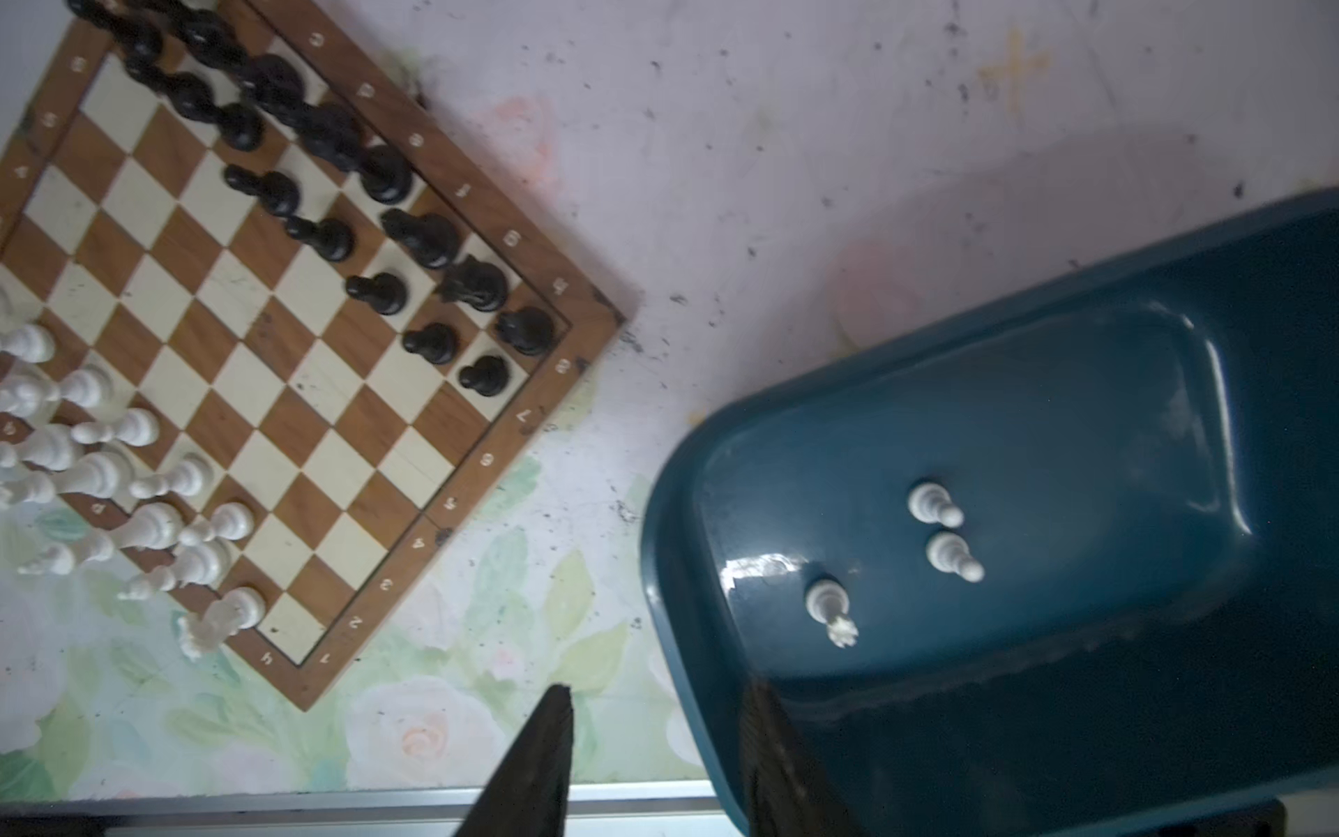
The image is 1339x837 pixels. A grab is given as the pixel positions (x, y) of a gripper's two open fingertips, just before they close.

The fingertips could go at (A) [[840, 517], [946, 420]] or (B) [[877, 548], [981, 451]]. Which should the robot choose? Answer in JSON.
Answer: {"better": "B", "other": "misses"}

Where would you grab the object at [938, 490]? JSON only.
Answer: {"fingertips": [[875, 552], [985, 447]]}

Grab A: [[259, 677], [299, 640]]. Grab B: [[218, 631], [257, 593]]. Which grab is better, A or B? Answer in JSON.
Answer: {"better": "B", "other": "misses"}

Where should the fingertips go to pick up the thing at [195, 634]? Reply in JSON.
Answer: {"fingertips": [[234, 648], [239, 578]]}

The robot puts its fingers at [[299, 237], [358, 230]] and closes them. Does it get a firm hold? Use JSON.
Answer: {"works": true}

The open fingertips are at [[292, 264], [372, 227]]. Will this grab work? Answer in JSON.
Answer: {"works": true}

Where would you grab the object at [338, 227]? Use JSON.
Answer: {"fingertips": [[291, 245], [370, 237]]}

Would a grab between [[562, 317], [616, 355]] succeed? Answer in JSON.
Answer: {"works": false, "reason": "misses"}

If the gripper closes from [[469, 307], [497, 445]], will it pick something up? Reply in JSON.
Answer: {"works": false, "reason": "blocked"}

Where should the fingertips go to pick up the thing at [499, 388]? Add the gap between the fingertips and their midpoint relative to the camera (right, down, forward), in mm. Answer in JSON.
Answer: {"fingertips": [[462, 342], [513, 409]], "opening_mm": 32, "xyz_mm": [-68, -25, 190]}

